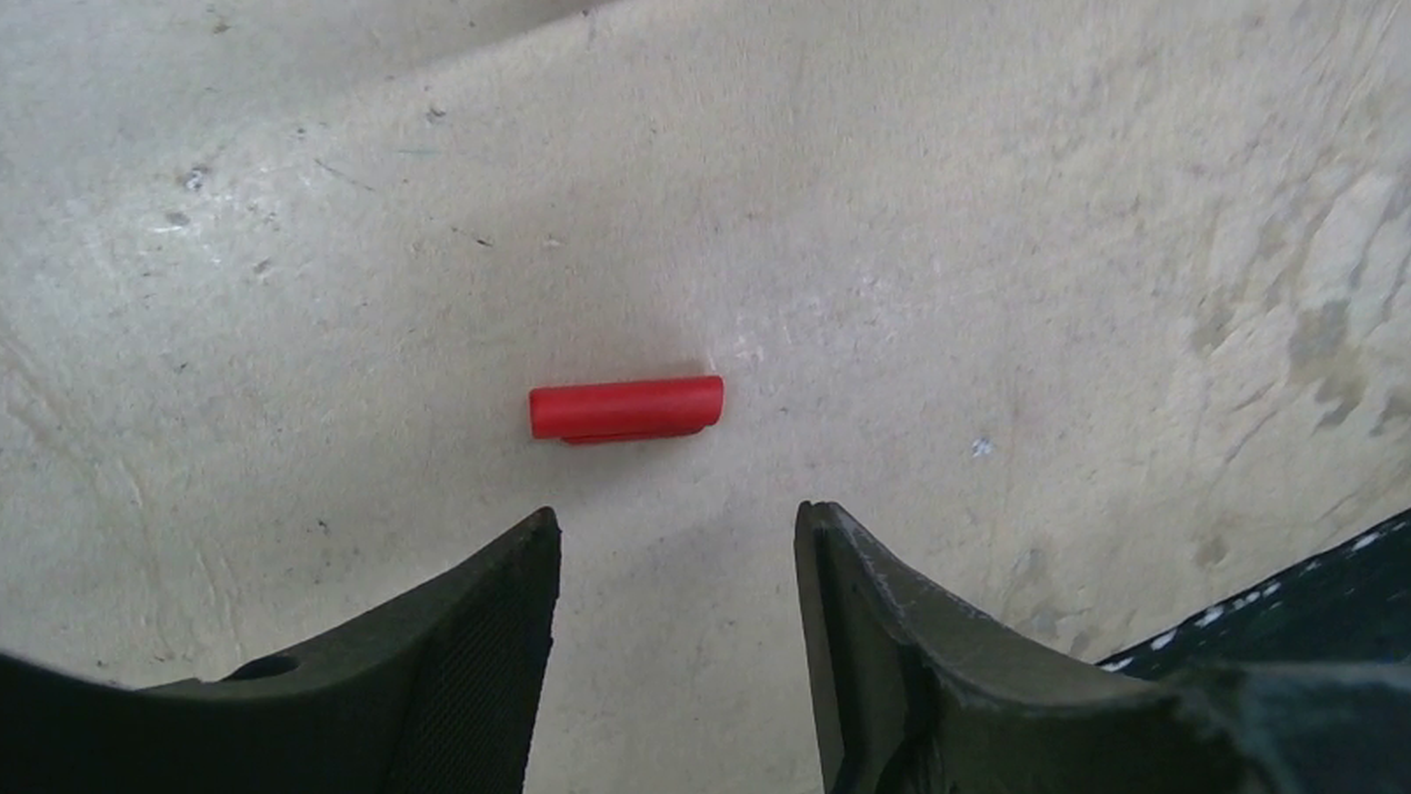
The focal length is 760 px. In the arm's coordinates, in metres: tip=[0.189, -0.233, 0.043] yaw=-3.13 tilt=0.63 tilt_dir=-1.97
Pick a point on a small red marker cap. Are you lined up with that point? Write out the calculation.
Small red marker cap: at (634, 410)
Spot straight below the gripper: (656, 455)
Offset right in the image ≈ -0.007 m
Offset up in the image ≈ 0.015 m
Image right, in the arm's axes = (cos(yaw), sin(yaw)) = (cos(-3.13), sin(-3.13)) = (-1.000, -0.012)
Image up, in the arm's axes = (-sin(yaw), cos(yaw)) = (0.012, -1.000)
Move = offset right * image right + offset up * image up = -0.007 * (-1.000, -0.012) + 0.015 * (0.012, -1.000) = (0.007, -0.015) m
New position = tip + move = (0.189, -0.233) + (0.007, -0.015) = (0.196, -0.248) m
Length of the move = sqrt(0.007^2 + (-0.015)^2) = 0.017 m
Lined up (within 0.02 m)? 0.017 < 0.02, so yes
